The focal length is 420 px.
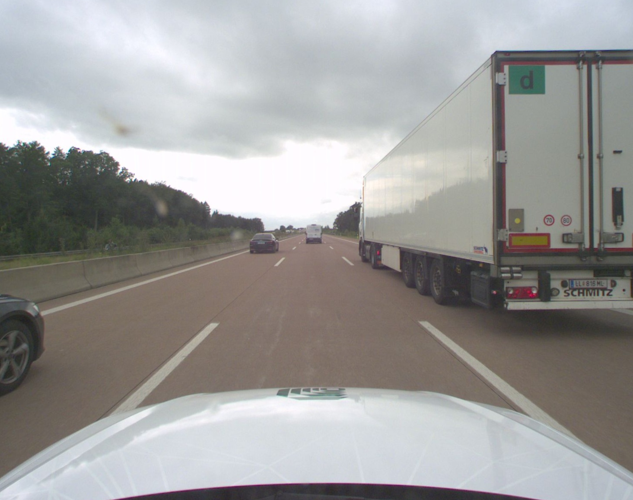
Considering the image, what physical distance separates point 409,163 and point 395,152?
196 cm

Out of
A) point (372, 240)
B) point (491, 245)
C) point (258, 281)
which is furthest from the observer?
point (372, 240)

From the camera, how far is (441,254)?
829 centimetres

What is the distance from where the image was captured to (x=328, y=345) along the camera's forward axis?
225 inches

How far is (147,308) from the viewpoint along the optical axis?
28.0ft

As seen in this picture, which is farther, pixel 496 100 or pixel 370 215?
pixel 370 215

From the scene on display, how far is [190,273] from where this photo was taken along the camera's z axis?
625 inches

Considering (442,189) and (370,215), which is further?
(370,215)

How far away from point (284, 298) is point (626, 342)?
6.22 metres

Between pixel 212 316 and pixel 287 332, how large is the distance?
6.12 ft

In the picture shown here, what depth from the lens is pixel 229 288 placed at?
37.5 feet

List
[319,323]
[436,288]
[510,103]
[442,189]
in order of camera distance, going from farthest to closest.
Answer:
[436,288] > [442,189] > [319,323] > [510,103]

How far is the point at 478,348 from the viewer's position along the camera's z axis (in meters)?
5.46

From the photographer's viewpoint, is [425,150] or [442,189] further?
[425,150]

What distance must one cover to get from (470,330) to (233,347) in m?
3.50

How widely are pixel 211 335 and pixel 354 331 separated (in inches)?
84.8

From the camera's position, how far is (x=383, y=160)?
13.7 meters

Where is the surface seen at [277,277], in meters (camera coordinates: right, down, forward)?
(-1.34, 0.90, 14.20)

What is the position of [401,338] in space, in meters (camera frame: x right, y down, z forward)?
(1.19, 1.22, 6.00)

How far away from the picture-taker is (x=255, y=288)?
37.7 ft

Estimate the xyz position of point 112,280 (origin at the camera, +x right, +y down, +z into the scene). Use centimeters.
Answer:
(-638, 95, 1300)

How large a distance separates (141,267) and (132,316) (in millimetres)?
8382

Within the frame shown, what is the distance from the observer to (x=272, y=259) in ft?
77.9
